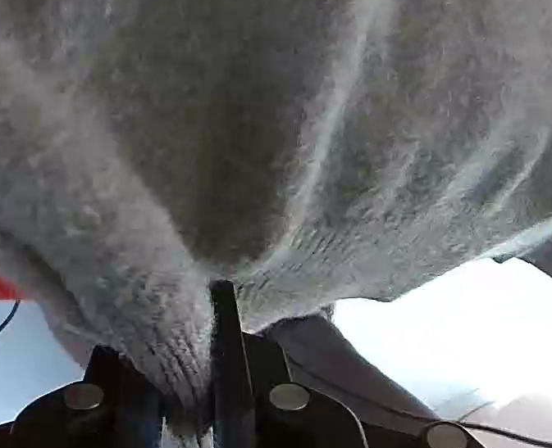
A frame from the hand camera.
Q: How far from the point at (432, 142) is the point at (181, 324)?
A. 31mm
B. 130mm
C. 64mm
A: C.
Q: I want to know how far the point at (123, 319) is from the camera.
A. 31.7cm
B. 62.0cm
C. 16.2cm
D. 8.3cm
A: D.
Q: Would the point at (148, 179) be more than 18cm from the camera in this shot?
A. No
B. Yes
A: A.
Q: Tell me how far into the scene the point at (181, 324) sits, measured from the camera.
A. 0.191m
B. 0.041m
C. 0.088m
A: C.
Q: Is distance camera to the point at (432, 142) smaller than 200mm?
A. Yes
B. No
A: A.
